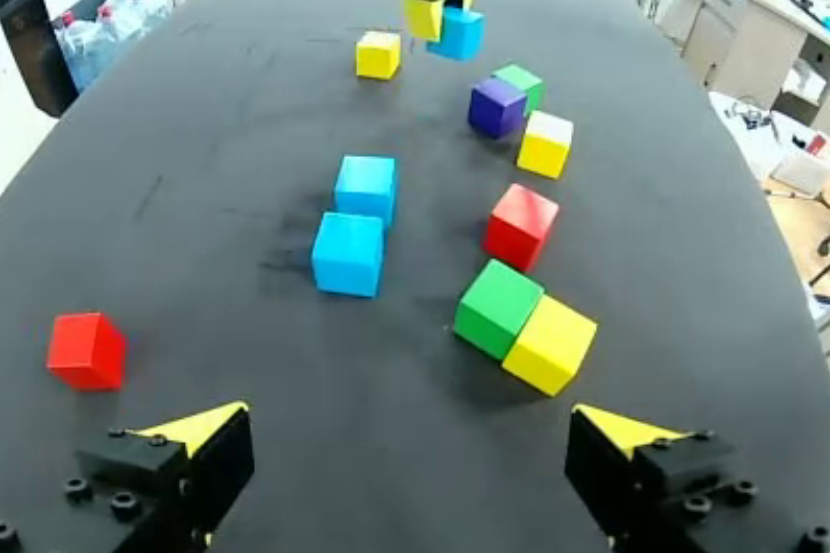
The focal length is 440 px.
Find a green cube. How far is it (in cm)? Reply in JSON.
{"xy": [497, 305], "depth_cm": 19.4}
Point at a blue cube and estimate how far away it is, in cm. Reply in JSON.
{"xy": [349, 247], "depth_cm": 21.0}
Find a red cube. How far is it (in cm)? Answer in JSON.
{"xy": [524, 215], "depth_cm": 22.7}
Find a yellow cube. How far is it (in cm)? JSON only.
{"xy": [551, 345], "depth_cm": 18.3}
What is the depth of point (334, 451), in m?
0.178
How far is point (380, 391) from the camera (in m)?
0.197
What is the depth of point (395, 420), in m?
0.189
